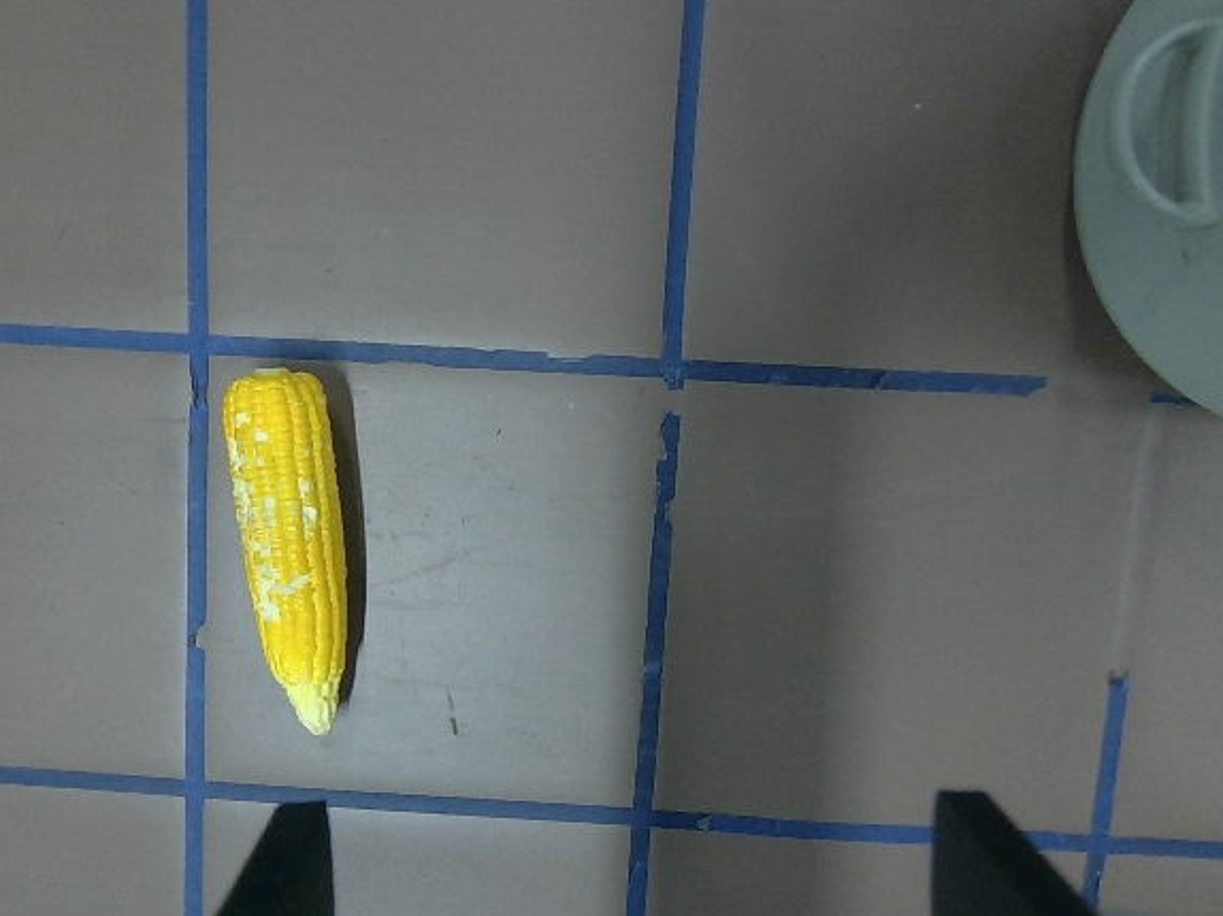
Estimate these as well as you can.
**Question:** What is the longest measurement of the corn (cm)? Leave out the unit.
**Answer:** 18.0

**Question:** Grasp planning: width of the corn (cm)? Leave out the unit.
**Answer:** 4.5

